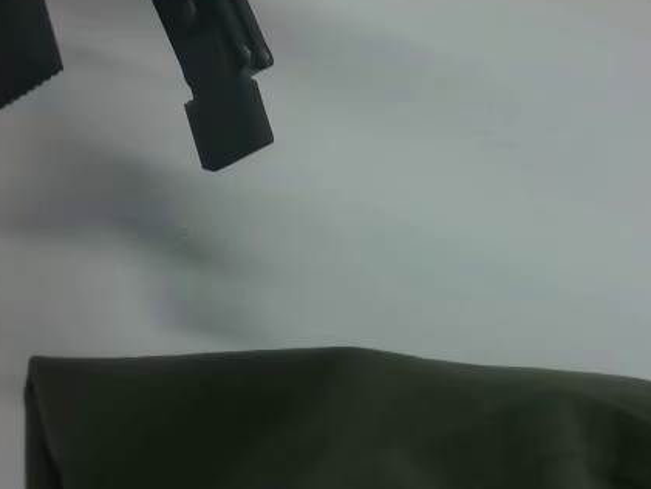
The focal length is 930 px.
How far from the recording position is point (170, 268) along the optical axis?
316 mm

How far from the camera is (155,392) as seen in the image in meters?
0.26

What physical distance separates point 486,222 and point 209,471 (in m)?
0.20

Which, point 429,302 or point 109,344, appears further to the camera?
point 429,302

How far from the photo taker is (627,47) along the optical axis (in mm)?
611

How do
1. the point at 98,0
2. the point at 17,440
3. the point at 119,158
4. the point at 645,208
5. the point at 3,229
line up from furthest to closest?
the point at 645,208
the point at 98,0
the point at 119,158
the point at 3,229
the point at 17,440

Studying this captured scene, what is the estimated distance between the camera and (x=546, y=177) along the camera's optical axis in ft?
1.51

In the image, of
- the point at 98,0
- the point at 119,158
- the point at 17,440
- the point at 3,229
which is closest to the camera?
the point at 17,440

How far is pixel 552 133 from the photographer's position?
1.613ft

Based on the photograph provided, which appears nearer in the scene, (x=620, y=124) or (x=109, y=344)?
(x=109, y=344)

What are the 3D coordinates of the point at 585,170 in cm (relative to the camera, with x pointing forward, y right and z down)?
(48.0, 13.4, -3.8)

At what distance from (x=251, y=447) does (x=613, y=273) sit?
227mm

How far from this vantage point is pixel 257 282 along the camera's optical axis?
0.33 metres

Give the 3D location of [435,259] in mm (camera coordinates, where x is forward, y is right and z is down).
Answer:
(379, 45, 6)

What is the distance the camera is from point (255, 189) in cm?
36.2

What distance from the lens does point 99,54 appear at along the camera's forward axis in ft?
1.24

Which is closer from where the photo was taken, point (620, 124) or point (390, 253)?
point (390, 253)

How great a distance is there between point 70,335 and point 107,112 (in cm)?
10.6

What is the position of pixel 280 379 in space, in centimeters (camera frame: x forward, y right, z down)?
(28.5, -1.4, 4.1)

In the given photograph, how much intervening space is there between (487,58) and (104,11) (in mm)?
217

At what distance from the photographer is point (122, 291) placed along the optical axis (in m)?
0.30

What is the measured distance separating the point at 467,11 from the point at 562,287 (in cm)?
20.9
